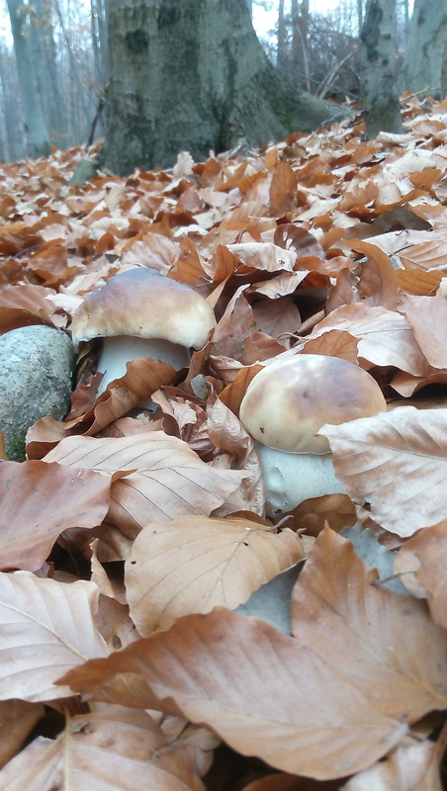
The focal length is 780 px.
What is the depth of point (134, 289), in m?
0.37
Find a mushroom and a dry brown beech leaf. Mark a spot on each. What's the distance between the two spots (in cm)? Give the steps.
Mushroom: pixel (301, 419), depth ≈ 27.5 cm
Dry brown beech leaf: pixel (252, 693), depth ≈ 19.4 cm
Offset in the image plane ≈ 6.9 cm
Depth offset = 27.5 − 19.4 = 8.1 cm
Total distance = √(offset in the image plane² + depth offset²) = √(6.9² + 8.1²) = 10.6 cm
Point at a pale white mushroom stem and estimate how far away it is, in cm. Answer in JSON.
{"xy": [134, 351], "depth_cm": 39.3}
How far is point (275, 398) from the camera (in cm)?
28.1
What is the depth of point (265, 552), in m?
0.24
